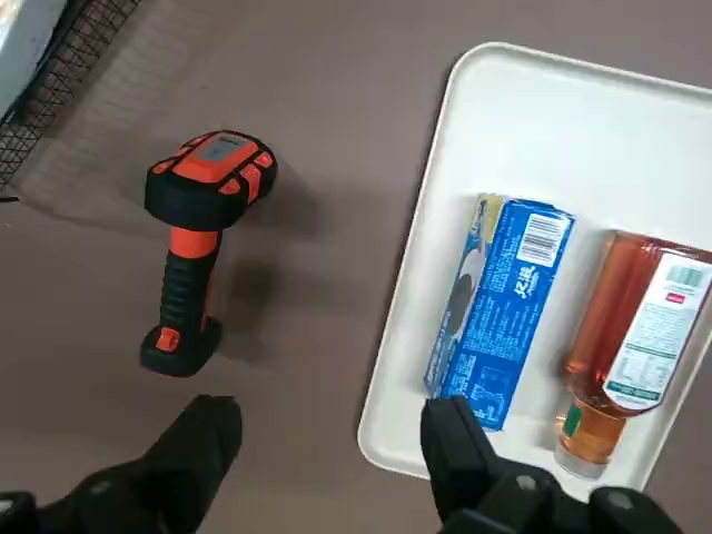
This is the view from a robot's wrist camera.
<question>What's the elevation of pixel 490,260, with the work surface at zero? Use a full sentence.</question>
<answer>Pixel 490,260 is 56 mm above the work surface.</answer>
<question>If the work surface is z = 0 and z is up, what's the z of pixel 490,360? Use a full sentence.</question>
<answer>Pixel 490,360 is 57 mm above the work surface.</answer>
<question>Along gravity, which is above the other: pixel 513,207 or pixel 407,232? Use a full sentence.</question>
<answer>The one that's higher is pixel 513,207.</answer>
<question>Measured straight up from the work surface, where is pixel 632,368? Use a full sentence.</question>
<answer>Relative to the work surface, the height of pixel 632,368 is 60 mm.</answer>
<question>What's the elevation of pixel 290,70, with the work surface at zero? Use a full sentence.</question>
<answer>Pixel 290,70 is 0 mm above the work surface.</answer>
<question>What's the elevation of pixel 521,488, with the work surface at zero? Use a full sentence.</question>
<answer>Pixel 521,488 is 286 mm above the work surface.</answer>
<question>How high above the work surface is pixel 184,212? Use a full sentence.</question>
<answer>Relative to the work surface, the height of pixel 184,212 is 91 mm.</answer>
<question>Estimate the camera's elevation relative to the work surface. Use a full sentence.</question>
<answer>The lens's height over the work surface is 367 mm.</answer>
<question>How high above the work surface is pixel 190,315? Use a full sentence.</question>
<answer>Pixel 190,315 is 63 mm above the work surface.</answer>
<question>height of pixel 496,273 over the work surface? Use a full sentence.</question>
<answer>Pixel 496,273 is 56 mm above the work surface.</answer>
